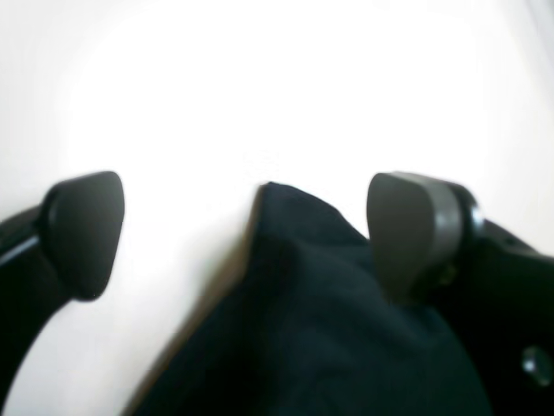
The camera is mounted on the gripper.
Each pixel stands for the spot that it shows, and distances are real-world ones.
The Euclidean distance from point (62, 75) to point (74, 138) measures 2.7 cm.
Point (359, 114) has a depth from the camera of 22.3 cm.
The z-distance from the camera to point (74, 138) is 12.8 cm.
